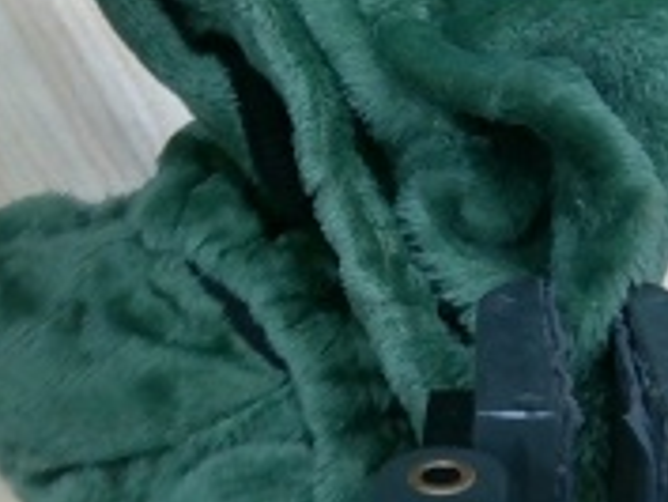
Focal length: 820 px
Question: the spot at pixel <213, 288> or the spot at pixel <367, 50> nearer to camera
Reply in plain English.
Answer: The spot at pixel <367, 50> is nearer the lens.

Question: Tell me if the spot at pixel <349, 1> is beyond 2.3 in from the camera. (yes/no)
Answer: Yes

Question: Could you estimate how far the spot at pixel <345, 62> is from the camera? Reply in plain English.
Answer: Approximately 5.3 in.

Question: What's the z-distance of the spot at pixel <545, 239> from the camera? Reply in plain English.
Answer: 4.6 in.

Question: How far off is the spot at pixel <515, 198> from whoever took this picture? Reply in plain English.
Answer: Around 4.7 in.

